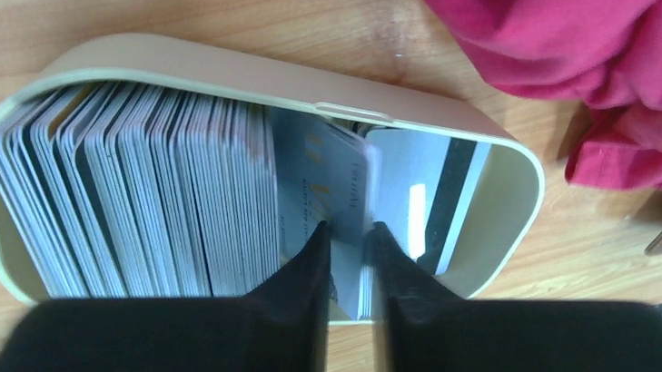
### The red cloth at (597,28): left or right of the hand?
Right, that's it.

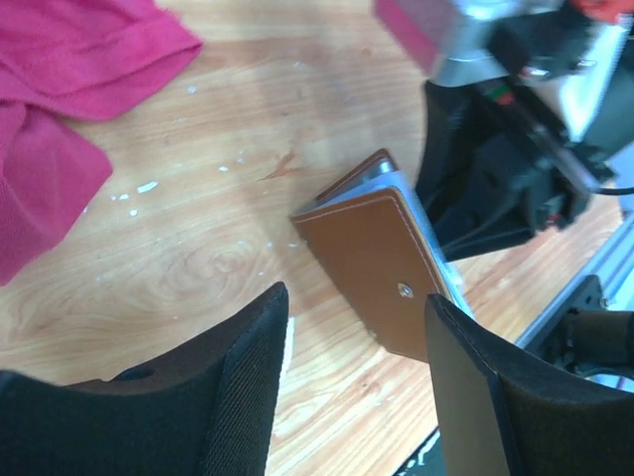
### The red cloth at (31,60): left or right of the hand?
Left, that's it.

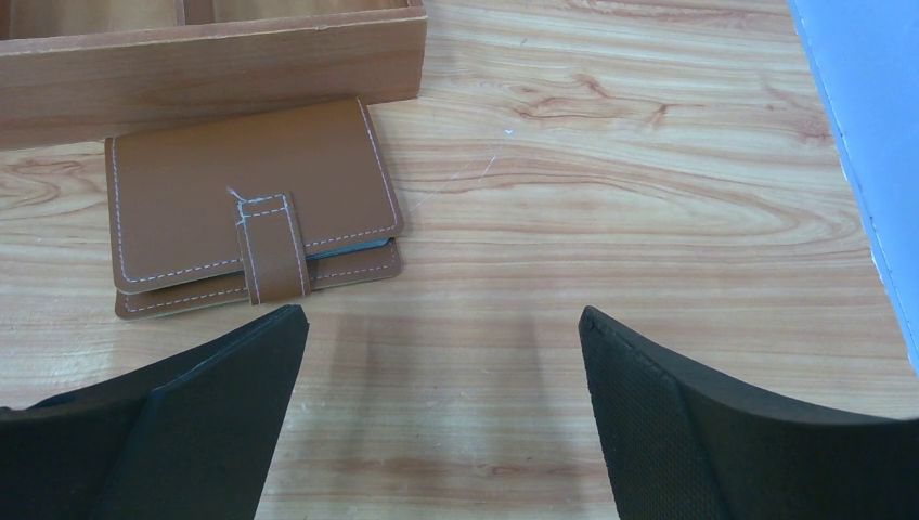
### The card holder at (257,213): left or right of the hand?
Left, that's it.

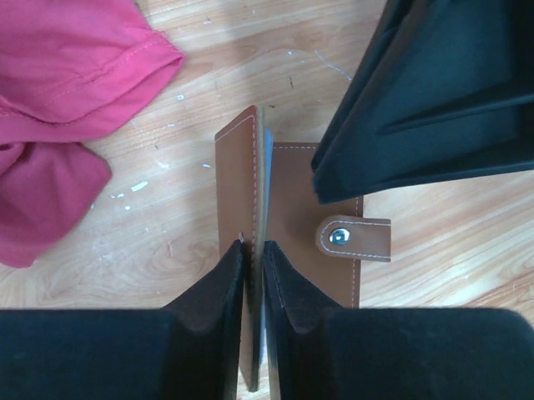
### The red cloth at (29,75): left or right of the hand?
Left, that's it.

